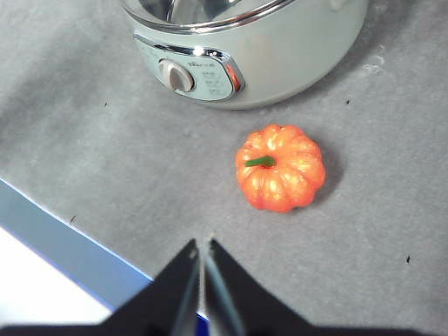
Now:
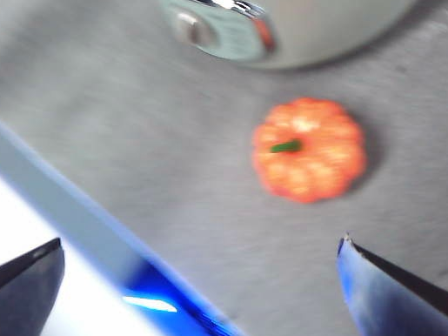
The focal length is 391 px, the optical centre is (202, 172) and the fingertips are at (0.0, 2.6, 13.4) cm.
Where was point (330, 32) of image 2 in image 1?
[285, 73]
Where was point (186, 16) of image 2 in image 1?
[168, 66]
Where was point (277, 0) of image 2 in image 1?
[241, 47]
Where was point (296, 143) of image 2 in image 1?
[268, 157]
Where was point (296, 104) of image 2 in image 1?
[264, 130]
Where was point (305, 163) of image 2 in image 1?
[277, 175]
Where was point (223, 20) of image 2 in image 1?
[199, 66]
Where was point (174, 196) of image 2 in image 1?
[168, 223]
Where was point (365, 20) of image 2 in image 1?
[311, 62]
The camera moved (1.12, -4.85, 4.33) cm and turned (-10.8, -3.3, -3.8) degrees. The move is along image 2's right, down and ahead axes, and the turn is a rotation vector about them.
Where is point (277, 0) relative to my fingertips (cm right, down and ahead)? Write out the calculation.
In image 1: (241, 47)
Lens distortion: small
Without the rotation = (241, 47) rotated by (10.8, 3.3, 3.8) degrees = (280, -38)
Shift in y = -38 - 0 = -38 px
Pixels from centre = -38 - 172 = -210 px
Depth = (focal length · move down - pixels from centre · move ahead) / shift = (391 · (-4.85) - (-210) · 4.33) / (-38) = (-1896.35 - (-909.3)) / (-38) = -987.05 / (-38) = 26.0 cm
Right of the camera = (x - centre x) · depth / focal length = (277 - 202) · 26.0 / 391 = 5.0 cm
Down from the camera = (y - centre y) · depth / focal length = (0 - 172) · 26.0 / 391 = -11.4 cm
Offset = (right, down, depth) - fingertips = (5.0, -11.4, 26.0) - (0.0, 2.6, 13.4) = (5.0, -14.0, 12.6) cm
Between the fingers? no
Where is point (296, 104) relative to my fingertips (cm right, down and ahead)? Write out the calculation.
In image 1: (264, 130)
Lens distortion: small
Without the rotation = (264, 130) rotated by (10.8, 3.3, 3.8) degrees = (296, 57)
Shift in y = 57 - 104 = -47 px
Pixels from centre = 57 - 172 = -115 px
Depth = (focal length · move down - pixels from centre · move ahead) / shift = (391 · (-4.85) - (-115) · 4.33) / (-47) = (-1896.35 - (-497.95)) / (-47) = -1398.4 / (-47) = 29.8 cm
Right of the camera = (x - centre x) · depth / focal length = (296 - 202) · 29.8 / 391 = 7.2 cm
Down from the camera = (y - centre y) · depth / focal length = (104 - 172) · 29.8 / 391 = -5.2 cm
Offset = (right, down, depth) - fingertips = (7.2, -5.2, 29.8) - (0.0, 2.6, 13.4) = (7.2, -7.8, 16.4) cm
Between the fingers? no
